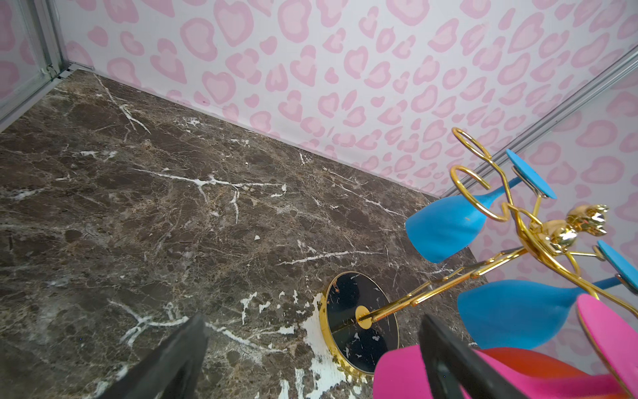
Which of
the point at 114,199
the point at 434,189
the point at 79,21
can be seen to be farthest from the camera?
the point at 434,189

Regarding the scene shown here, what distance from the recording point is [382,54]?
1.691 feet

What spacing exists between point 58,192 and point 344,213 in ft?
1.627

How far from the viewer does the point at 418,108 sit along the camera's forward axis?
2.060ft

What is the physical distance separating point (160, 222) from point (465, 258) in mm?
823

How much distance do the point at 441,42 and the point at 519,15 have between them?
0.545 feet

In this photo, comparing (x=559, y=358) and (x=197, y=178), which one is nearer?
(x=197, y=178)

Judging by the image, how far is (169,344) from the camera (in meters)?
0.074

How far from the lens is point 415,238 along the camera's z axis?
36.4 centimetres

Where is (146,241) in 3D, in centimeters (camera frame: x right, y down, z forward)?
(-23.5, 5.7, 31.7)

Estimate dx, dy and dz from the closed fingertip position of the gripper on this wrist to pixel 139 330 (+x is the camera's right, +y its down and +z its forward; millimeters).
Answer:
(-203, 94, 166)

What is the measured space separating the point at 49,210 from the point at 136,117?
0.215 metres

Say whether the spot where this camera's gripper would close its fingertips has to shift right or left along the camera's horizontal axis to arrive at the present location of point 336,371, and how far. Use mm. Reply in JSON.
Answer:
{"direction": "right", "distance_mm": 38}

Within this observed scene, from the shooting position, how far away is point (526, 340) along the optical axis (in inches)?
10.80

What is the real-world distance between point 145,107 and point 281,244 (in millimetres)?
377

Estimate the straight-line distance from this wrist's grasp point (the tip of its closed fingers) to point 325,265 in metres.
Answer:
0.353

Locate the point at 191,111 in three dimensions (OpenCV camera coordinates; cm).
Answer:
(-27.3, -18.5, 50.6)

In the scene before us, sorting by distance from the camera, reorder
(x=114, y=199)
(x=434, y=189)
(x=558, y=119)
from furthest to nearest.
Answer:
(x=434, y=189), (x=558, y=119), (x=114, y=199)

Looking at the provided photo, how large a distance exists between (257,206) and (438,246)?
1.058 feet

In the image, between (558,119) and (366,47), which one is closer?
(366,47)

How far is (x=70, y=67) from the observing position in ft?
1.437

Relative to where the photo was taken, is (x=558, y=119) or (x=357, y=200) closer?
(x=357, y=200)

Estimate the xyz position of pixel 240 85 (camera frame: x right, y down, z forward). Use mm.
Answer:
(-167, -249, 525)

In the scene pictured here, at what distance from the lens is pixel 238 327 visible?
1.021 ft

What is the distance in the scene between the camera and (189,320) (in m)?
0.087

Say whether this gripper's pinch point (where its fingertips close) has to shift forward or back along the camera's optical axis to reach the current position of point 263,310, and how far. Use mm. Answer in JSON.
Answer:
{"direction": "forward", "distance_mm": 243}

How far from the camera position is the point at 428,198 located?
0.830 m
